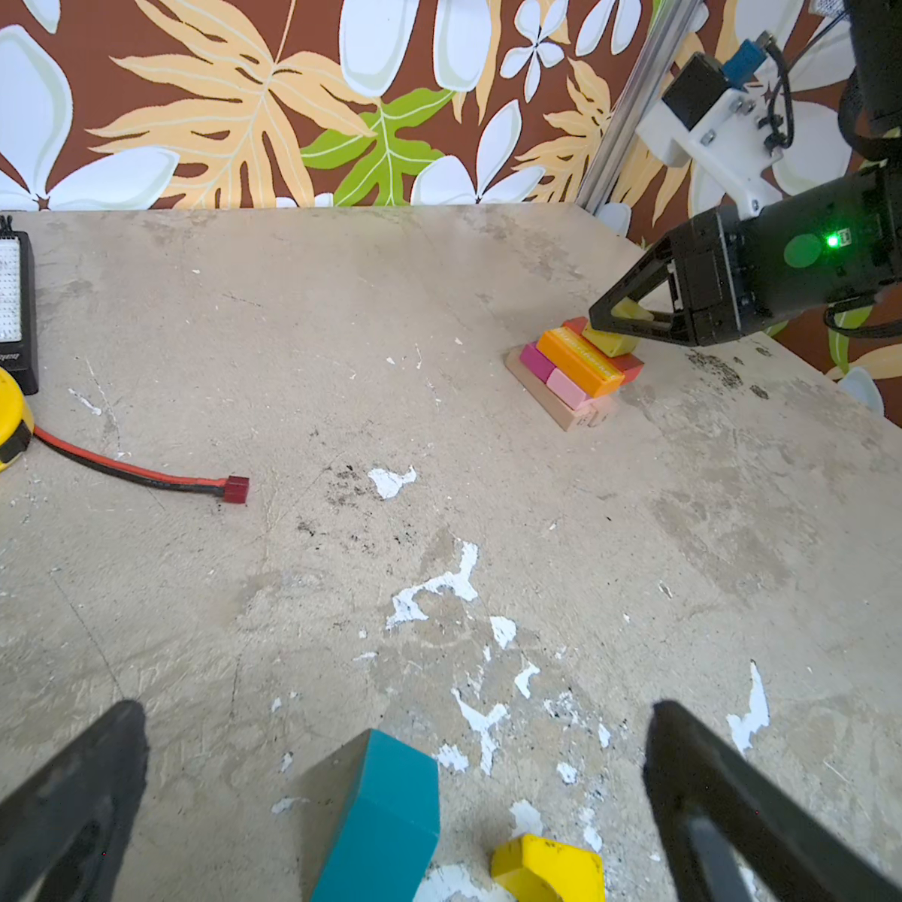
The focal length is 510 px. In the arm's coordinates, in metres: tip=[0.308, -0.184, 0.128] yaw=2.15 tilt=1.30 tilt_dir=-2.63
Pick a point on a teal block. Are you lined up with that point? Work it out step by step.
Teal block: pixel (386, 837)
Spot straight below the gripper: (317, 868)
Offset right in the picture ≈ 0.020 m
Offset up in the picture ≈ 0.006 m
Picture right, in the arm's axes = (cos(yaw), sin(yaw)) = (cos(2.15), sin(2.15)) = (-0.547, 0.837)
Picture up, in the arm's axes = (-sin(yaw), cos(yaw)) = (-0.837, -0.547)
Move = offset right · picture right + offset up · picture up = 0.020 · (-0.547, 0.837) + 0.006 · (-0.837, -0.547) = (-0.016, 0.013) m
Goal = tip + move = (0.308, -0.184) + (-0.016, 0.013) = (0.292, -0.171) m
Distance to move = √((-0.016)² + 0.013²) = 0.021 m
Lined up (within 0.02 m)? 0.021 ≥ 0.02, so no
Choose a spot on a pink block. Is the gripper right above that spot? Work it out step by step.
Pink block: pixel (531, 358)
Spot straight below the gripper: (317, 868)
Offset right in the picture ≈ 0.130 m
Offset up in the picture ≈ 0.285 m
Picture right, in the arm's axes = (cos(yaw), sin(yaw)) = (cos(2.15), sin(2.15)) = (-0.547, 0.837)
Picture up, in the arm's axes = (-sin(yaw), cos(yaw)) = (-0.837, -0.547)
Move = offset right · picture right + offset up · picture up = 0.130 · (-0.547, 0.837) + 0.285 · (-0.837, -0.547) = (-0.310, -0.047) m
Goal = tip + move = (0.308, -0.184) + (-0.310, -0.047) = (-0.002, -0.231) m
Distance to move = √((-0.310)² + (-0.047)²) = 0.314 m
Lined up (within 0.02 m)? 0.314 ≥ 0.02, so no
